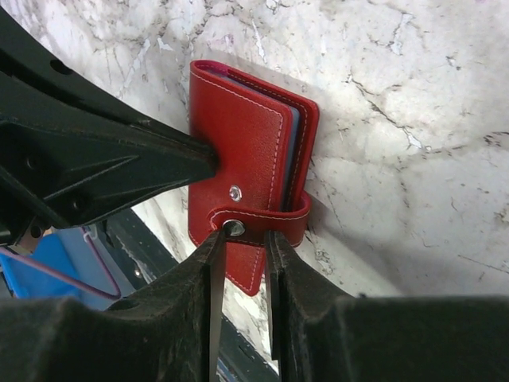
How far does the camera sit from the card holder @ (241, 115)? Measure in metres. No need to be exact. Answer: 0.15
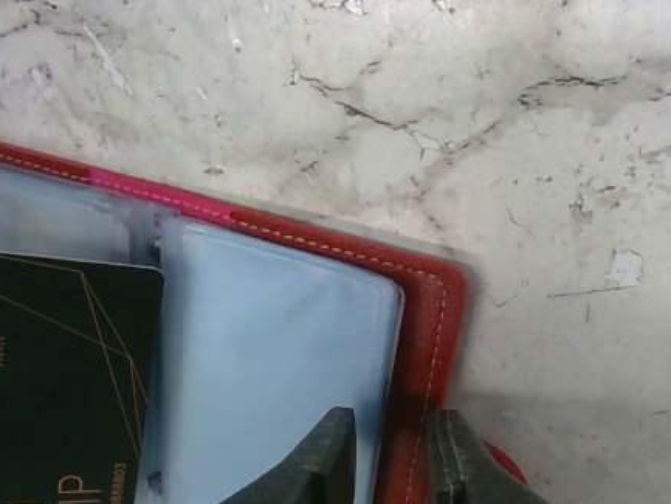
How far does the camera sit from the black card @ (14, 334)? Measure in metres. No need to be exact. Answer: 0.15
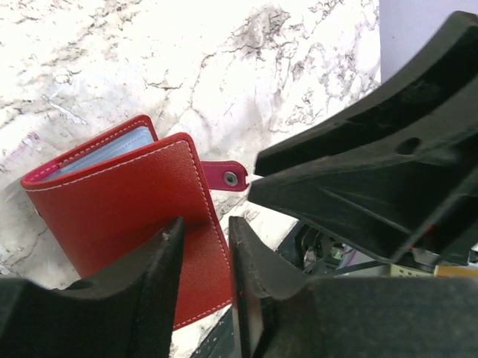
How far does the camera sit from the card holder @ (125, 183)? Measure in metres. No need to be exact. Answer: 0.13
